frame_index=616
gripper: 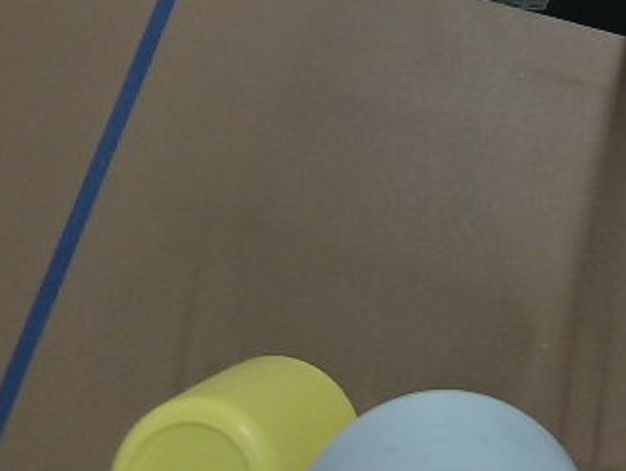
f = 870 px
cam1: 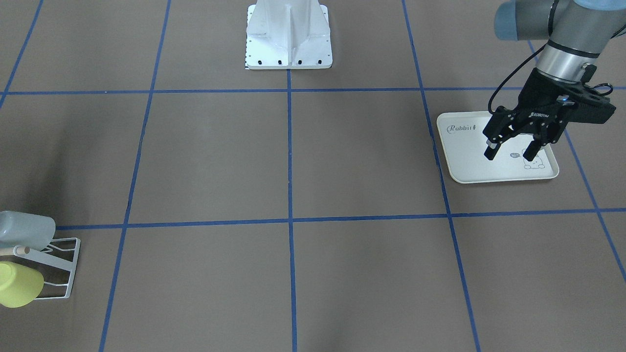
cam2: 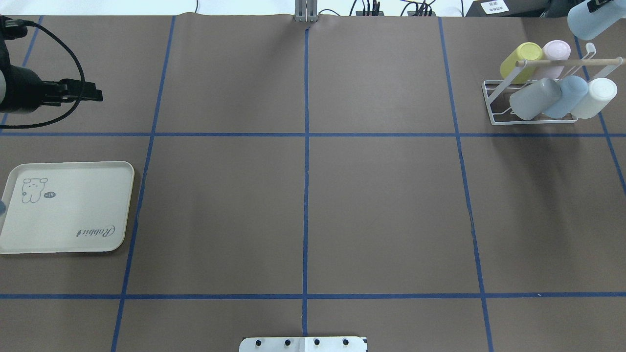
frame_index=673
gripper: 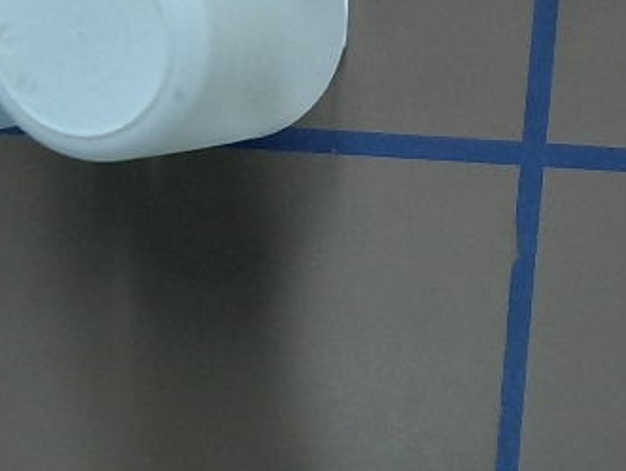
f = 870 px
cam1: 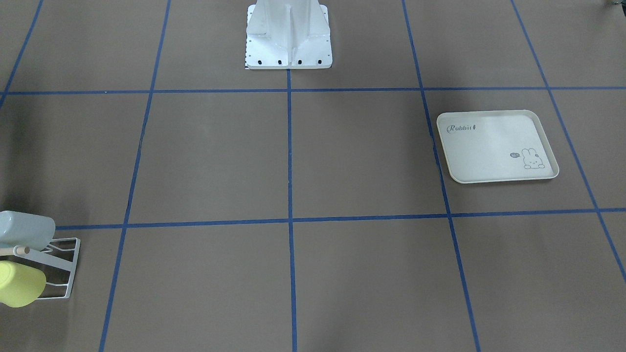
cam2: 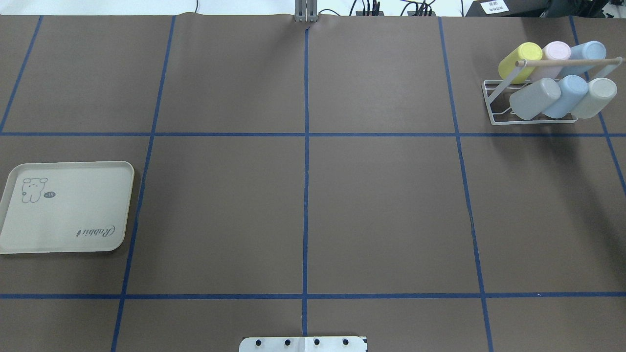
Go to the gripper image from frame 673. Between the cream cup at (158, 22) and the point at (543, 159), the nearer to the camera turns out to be the cream cup at (158, 22).
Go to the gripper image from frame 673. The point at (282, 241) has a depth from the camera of 36.4 cm.
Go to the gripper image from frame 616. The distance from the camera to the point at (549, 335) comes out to 43.9 cm.
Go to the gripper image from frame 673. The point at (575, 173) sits 34.9 cm from the camera.
